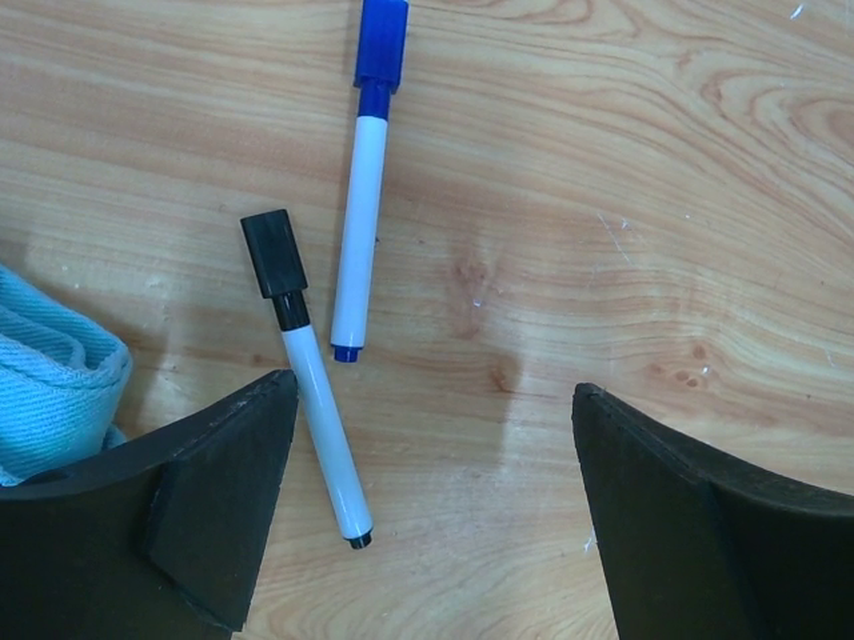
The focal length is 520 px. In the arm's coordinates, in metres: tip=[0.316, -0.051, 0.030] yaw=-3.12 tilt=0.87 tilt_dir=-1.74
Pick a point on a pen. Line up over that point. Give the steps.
Pen: at (268, 232)
Where the gripper would land: (420, 380)
Gap right in the image ≈ -0.046 m
Gap up in the image ≈ 0.043 m
Image right, in the arm's axes = (cos(yaw), sin(yaw)) = (cos(-3.12), sin(-3.12)) = (-1.000, -0.022)
Image up, in the arm's axes = (-sin(yaw), cos(yaw)) = (0.022, -1.000)
Move = gap right × image right + gap up × image up = -0.046 × (-1.000, -0.022) + 0.043 × (0.022, -1.000) = (0.047, -0.042) m
Goal = tip + move = (0.316, -0.051) + (0.047, -0.042) = (0.363, -0.093) m
Distance to move = √(0.047² + (-0.042)²) = 0.063 m
Lined up before the move (within 0.02 m)? 0.063 ≥ 0.02, so no
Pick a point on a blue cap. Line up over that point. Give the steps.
Blue cap: at (371, 56)
Where the gripper would land: (420, 380)
Gap right in the image ≈ -0.019 m
Gap up in the image ≈ 0.093 m
Image right, in the arm's axes = (cos(yaw), sin(yaw)) = (cos(-3.12), sin(-3.12)) = (-1.000, -0.022)
Image up, in the arm's axes = (-sin(yaw), cos(yaw)) = (0.022, -1.000)
Move = gap right × image right + gap up × image up = -0.019 × (-1.000, -0.022) + 0.093 × (0.022, -1.000) = (0.021, -0.093) m
Goal = tip + move = (0.316, -0.051) + (0.021, -0.093) = (0.337, -0.144) m
Distance to move = √(0.021² + (-0.093)²) = 0.095 m
Lined up before the move (within 0.02 m)? 0.095 ≥ 0.02, so no
